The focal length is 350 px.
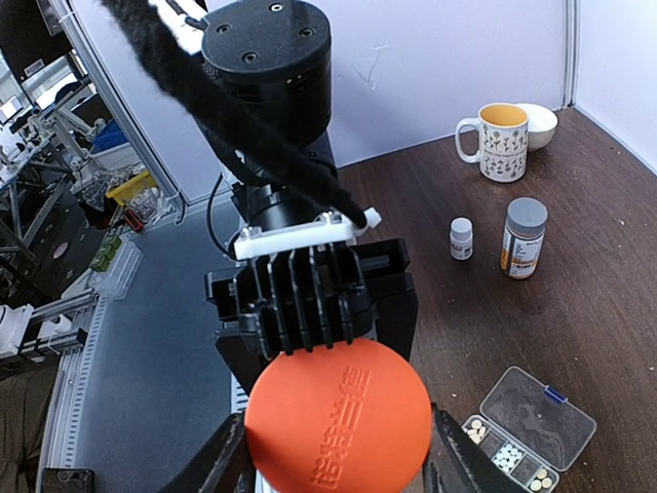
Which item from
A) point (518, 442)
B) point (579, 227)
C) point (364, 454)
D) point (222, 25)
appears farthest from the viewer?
point (579, 227)

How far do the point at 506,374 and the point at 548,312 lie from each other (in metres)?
0.10

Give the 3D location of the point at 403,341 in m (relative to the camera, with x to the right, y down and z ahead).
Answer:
(0.033, 0.045, 0.156)

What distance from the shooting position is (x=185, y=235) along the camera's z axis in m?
0.72

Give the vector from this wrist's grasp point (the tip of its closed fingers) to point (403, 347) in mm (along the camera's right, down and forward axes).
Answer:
(31, -6, 64)

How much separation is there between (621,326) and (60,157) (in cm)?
501.5

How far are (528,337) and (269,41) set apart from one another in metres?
0.42

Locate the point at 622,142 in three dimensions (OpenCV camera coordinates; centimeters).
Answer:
(62.5, -21.9, 55.0)

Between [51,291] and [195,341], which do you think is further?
[51,291]

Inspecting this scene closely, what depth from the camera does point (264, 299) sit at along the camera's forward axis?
8.6 cm

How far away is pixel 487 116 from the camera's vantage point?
536 millimetres

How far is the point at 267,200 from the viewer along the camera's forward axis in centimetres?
18.4

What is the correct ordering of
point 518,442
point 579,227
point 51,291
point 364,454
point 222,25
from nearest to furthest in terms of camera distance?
point 364,454 → point 222,25 → point 518,442 → point 579,227 → point 51,291

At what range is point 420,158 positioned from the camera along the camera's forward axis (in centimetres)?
67.5

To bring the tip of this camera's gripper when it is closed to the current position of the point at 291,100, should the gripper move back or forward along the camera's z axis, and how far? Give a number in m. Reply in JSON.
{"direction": "forward", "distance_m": 0.047}

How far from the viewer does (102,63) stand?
525 millimetres

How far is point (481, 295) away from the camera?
0.44m

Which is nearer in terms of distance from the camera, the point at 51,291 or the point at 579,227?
the point at 579,227

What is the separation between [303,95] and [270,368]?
110mm

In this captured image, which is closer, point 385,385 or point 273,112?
point 385,385

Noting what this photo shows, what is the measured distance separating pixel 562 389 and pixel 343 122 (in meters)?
0.63

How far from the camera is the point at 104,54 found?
515 millimetres

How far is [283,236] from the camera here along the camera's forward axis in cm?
9.9

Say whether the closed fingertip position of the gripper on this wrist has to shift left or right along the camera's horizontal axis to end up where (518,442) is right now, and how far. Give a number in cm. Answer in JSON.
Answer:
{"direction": "right", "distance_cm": 19.8}

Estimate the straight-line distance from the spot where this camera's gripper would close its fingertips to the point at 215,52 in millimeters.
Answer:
148

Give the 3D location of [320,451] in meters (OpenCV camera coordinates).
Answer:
(-0.003, 0.054, 0.079)

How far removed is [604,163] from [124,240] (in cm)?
100.3
